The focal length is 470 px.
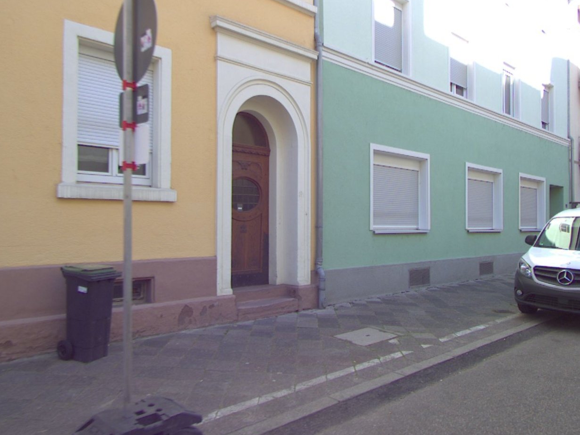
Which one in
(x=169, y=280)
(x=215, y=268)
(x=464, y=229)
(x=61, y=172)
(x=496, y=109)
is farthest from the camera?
(x=496, y=109)

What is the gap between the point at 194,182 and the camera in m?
6.31

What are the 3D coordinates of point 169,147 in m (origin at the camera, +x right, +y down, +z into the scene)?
(-1.57, -0.88, 6.04)

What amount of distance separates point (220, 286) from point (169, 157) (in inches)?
72.9

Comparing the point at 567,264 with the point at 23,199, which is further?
the point at 567,264

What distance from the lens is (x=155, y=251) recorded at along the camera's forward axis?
5.88m

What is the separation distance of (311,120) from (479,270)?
6.65 m

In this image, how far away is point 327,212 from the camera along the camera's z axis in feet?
26.8

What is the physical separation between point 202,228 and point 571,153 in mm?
15703

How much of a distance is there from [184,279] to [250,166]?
2304mm

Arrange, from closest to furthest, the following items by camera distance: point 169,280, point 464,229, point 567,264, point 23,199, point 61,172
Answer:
point 23,199
point 169,280
point 567,264
point 61,172
point 464,229

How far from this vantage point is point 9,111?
477 centimetres

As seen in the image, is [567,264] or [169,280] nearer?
[169,280]

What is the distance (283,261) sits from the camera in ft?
25.8

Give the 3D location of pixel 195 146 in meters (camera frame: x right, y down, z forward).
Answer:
(-1.29, -0.93, 6.32)

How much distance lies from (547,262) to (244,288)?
457 cm

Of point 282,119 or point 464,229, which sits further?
point 464,229

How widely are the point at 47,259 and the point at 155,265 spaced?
1262 millimetres

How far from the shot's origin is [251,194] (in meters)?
7.79

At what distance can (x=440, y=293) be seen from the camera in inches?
373

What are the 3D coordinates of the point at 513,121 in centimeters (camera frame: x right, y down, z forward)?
(636, -264, 1365)

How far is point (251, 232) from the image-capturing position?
768cm

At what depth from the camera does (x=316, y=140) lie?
7.97m
